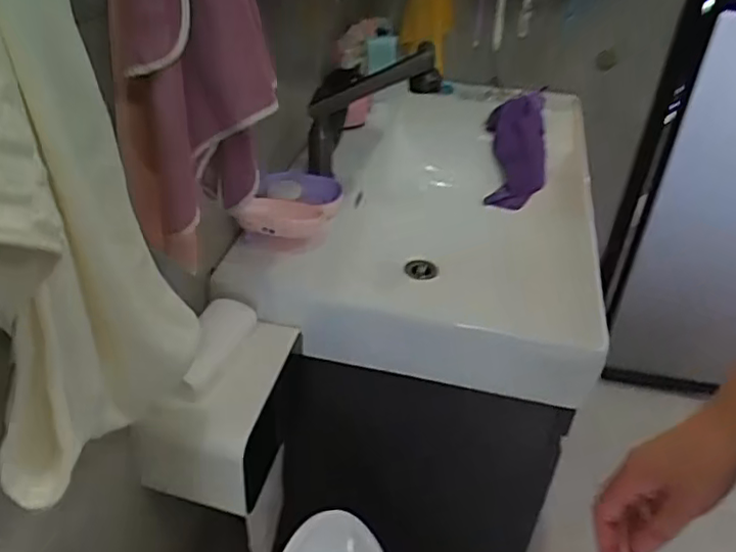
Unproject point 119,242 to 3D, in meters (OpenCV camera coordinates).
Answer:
(-0.184, -0.024, 0.471)

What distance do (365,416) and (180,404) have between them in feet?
1.126

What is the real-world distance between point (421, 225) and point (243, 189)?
0.698 meters

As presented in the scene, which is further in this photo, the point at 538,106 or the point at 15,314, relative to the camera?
the point at 538,106

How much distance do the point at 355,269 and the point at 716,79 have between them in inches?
35.26

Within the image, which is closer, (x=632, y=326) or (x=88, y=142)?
(x=88, y=142)

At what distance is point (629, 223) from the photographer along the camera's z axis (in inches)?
63.79

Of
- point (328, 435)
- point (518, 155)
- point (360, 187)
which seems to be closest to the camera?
point (328, 435)

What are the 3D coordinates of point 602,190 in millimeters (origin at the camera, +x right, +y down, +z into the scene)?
(542, -198, 1563)

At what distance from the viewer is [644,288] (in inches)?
67.00

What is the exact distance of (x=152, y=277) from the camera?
525 millimetres

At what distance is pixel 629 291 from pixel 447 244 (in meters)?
0.595

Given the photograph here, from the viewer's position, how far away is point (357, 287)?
1.216 metres

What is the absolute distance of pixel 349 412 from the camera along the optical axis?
97.5cm

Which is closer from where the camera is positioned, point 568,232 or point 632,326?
point 568,232

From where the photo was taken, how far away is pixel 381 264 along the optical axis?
1245 millimetres

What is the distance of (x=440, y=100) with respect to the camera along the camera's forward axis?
158.8 centimetres

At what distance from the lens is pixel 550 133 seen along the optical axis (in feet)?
4.629

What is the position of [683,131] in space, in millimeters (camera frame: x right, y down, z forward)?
(684, -315, 1479)

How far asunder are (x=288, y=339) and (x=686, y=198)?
45.31 inches

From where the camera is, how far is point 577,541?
1.411 meters

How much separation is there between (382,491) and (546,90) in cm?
95.6

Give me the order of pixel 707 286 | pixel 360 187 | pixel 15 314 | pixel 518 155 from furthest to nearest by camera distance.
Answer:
1. pixel 707 286
2. pixel 518 155
3. pixel 360 187
4. pixel 15 314
